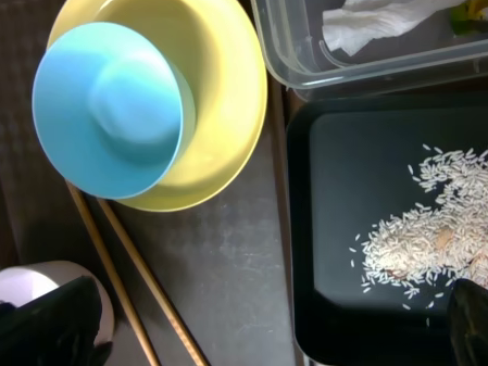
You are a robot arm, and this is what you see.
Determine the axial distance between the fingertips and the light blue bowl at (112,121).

Roughly 0.22 m ahead of the tips.

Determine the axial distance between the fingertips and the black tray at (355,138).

Roughly 0.17 m ahead of the tips.

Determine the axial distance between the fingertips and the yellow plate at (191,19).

Roughly 0.22 m ahead of the tips.

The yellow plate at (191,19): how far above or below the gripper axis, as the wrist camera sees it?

Should be 0.07 m up.

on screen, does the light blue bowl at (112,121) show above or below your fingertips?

The light blue bowl at (112,121) appears above the fingertips in the photo.

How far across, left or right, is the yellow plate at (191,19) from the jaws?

0.06 m left, more or less.

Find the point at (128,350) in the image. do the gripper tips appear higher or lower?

The gripper tips are higher in the image.

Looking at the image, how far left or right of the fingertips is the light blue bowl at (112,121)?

0.13 m left, roughly.

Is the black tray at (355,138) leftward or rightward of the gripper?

Going by the photo, right.

